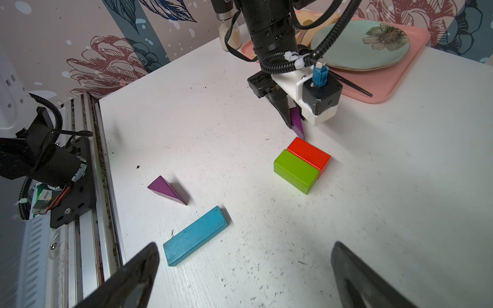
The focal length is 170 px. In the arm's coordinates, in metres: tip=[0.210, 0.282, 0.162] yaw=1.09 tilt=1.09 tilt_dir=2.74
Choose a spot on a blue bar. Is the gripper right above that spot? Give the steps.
Blue bar: pixel (211, 223)
Spot straight below the gripper: (262, 270)
Offset right in the image ≈ -0.070 m
Offset up in the image ≈ 0.052 m
Image right, in the arm's axes = (cos(yaw), sin(yaw)) = (cos(1.09), sin(1.09)) = (0.462, 0.887)
Image up, in the arm's axes = (-sin(yaw), cos(yaw)) = (-0.887, 0.462)
Move = offset right × image right + offset up × image up = -0.070 × (0.462, 0.887) + 0.052 × (-0.887, 0.462) = (-0.078, -0.038) m
Goal = tip + move = (0.210, 0.282) + (-0.078, -0.038) = (0.132, 0.244) m
Length of the move = √((-0.078)² + (-0.038)²) = 0.087 m
Lined up (within 0.02 m)? 0.087 ≥ 0.02, so no
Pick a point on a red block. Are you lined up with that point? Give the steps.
Red block: pixel (300, 148)
Spot straight below the gripper: (262, 270)
Offset right in the image ≈ 0.067 m
Offset up in the image ≈ 0.148 m
Image right, in the arm's axes = (cos(yaw), sin(yaw)) = (cos(1.09), sin(1.09)) = (0.462, 0.887)
Image up, in the arm's axes = (-sin(yaw), cos(yaw)) = (-0.887, 0.462)
Move = offset right × image right + offset up × image up = 0.067 × (0.462, 0.887) + 0.148 × (-0.887, 0.462) = (-0.100, 0.128) m
Goal = tip + move = (0.210, 0.282) + (-0.100, 0.128) = (0.110, 0.410) m
Length of the move = √((-0.100)² + 0.128²) = 0.162 m
Lined up (within 0.02 m)? 0.162 ≥ 0.02, so no
